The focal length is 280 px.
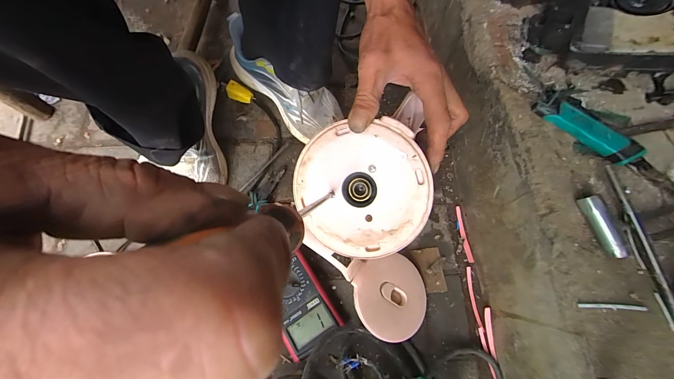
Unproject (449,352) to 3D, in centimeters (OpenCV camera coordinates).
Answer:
(17.4, 25.2, 43.8)

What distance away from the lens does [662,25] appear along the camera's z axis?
1.201 ft

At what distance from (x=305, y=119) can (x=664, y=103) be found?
524 mm

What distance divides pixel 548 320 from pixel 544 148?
8.24 inches

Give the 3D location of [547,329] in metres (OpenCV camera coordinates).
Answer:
(0.254, 0.169, 0.342)

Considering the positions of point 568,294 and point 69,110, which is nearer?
point 568,294

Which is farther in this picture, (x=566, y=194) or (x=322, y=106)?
(x=322, y=106)

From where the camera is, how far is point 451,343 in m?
0.442

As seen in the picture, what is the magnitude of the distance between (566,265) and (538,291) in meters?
0.054

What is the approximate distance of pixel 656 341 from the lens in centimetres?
28.7

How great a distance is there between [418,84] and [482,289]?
0.371 metres

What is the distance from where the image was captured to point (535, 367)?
0.362m

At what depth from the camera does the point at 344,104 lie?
1.935 ft

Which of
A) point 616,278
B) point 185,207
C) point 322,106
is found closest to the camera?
point 185,207

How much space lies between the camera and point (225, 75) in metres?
0.610

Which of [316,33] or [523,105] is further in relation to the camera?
[523,105]

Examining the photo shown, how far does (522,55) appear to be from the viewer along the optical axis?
437 mm

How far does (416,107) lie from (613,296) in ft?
0.947

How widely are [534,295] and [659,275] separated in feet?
0.378

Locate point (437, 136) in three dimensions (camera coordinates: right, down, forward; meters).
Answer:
(0.093, -0.049, 0.262)

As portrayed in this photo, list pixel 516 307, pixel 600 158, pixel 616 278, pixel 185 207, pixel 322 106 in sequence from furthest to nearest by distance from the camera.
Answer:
pixel 322 106 > pixel 516 307 > pixel 600 158 > pixel 616 278 > pixel 185 207

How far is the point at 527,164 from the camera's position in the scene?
35.7 centimetres

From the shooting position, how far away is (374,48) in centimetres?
25.2
